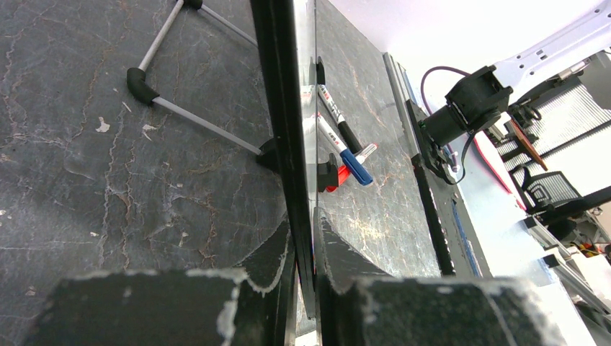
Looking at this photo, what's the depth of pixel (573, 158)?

About 142.5 inches.

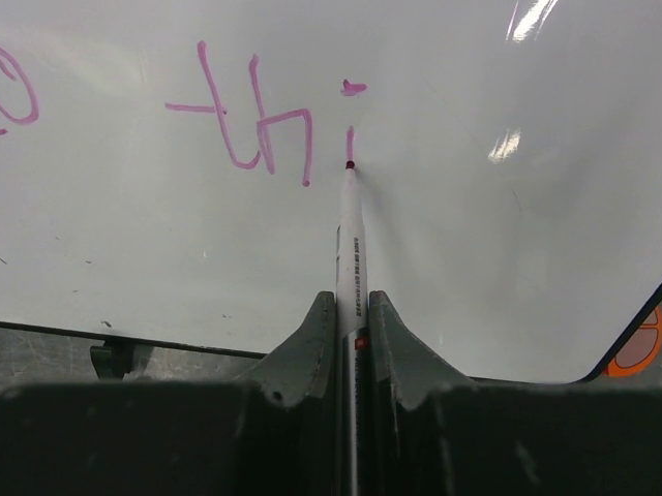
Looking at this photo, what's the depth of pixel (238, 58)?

About 6.3 inches.

